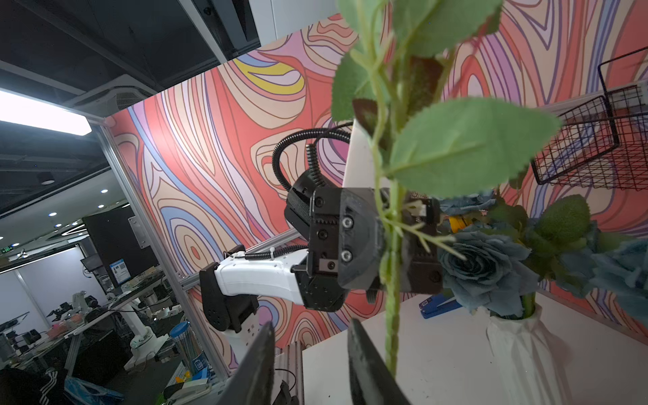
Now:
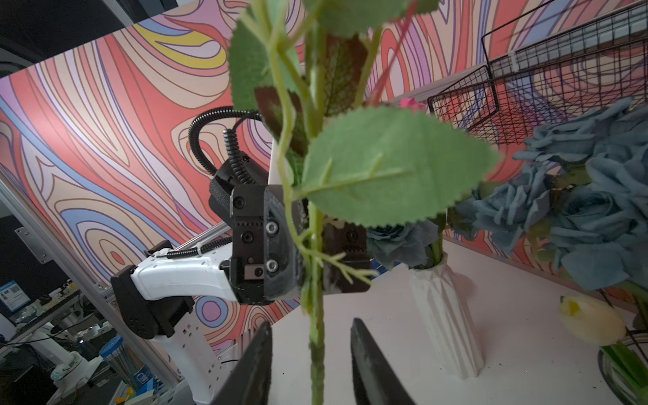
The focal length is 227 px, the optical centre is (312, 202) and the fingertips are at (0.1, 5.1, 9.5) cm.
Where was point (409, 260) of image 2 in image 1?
[497, 307]
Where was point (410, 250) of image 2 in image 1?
[500, 296]
